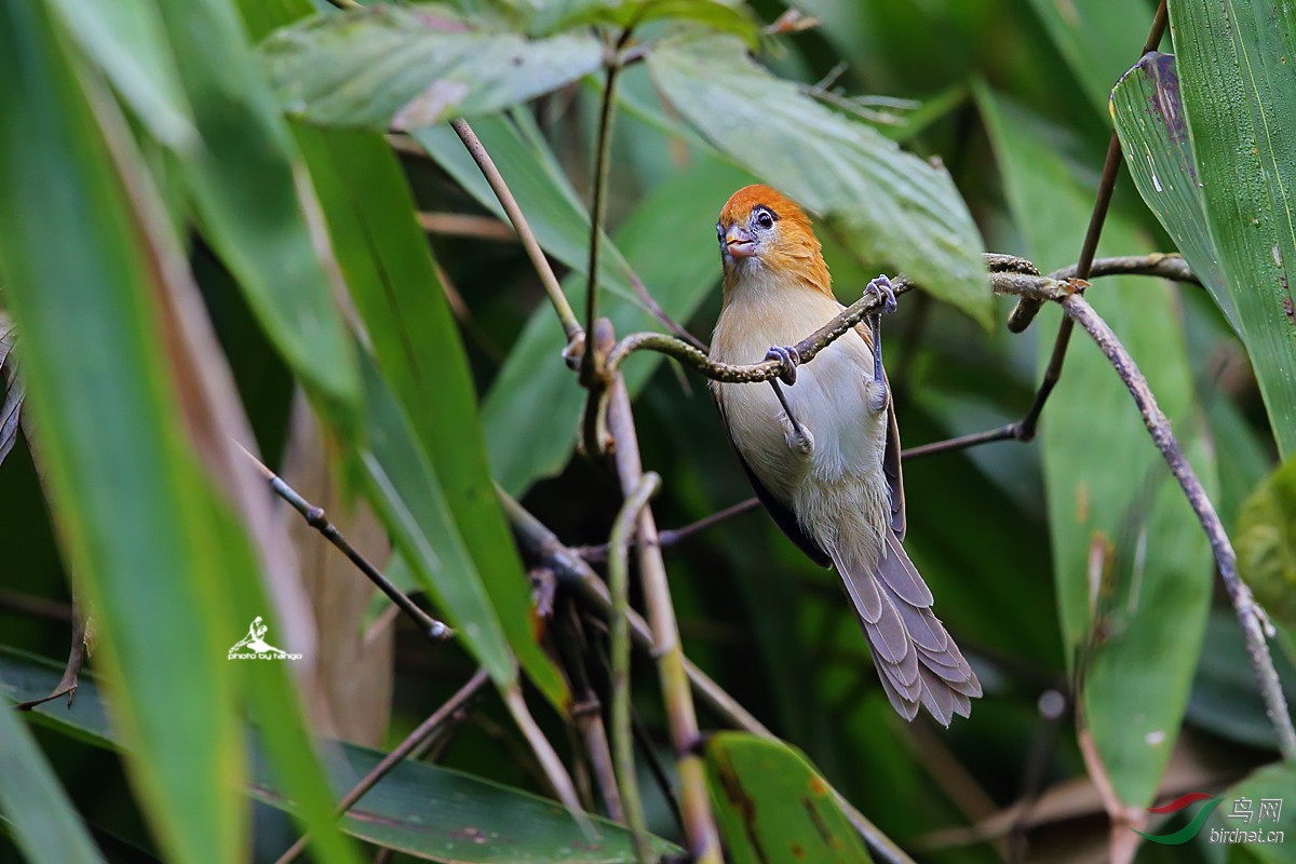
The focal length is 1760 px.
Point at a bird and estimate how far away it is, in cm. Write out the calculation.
Pixel: (829, 442)
Edges: (737, 193), (946, 726)
Span in the image = √((946 - 737)² + (726 - 193)²) = 573 px
Actual span ≈ 15.7 cm
Distance from the camera = focal length · actual span / span in the image = 1760 · 15.7 / 573 = 48.2 cm
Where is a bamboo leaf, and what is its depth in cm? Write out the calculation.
Pixel: (1114, 488)
Edges: (1030, 116), (1149, 799)
Span in the image = √((1149 - 1030)² + (799 - 116)²) = 693 px
Actual span ≈ 19.8 cm
Distance from the camera = focal length · actual span / span in the image = 1760 · 19.8 / 693 = 50.3 cm
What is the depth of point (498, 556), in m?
0.36
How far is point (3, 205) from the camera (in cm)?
28.2
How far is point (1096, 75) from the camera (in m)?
0.56
